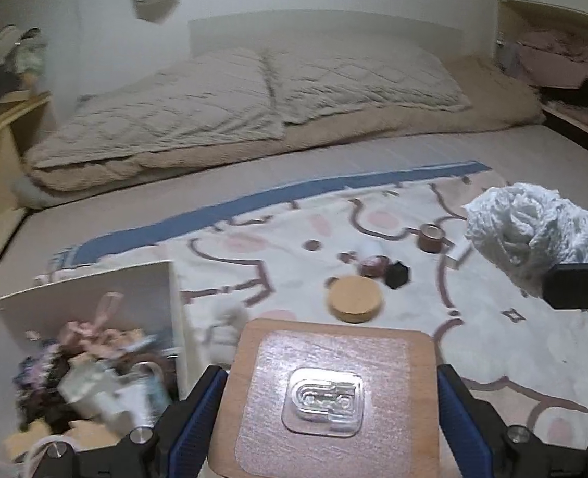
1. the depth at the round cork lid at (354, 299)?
That's 36.7 cm.
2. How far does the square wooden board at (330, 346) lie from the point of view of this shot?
It's roughly 10.8 cm from the lens.
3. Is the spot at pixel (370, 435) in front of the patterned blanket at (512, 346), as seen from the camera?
yes
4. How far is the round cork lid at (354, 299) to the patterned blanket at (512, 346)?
About 20.3 cm apart.
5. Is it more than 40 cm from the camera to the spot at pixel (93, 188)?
yes
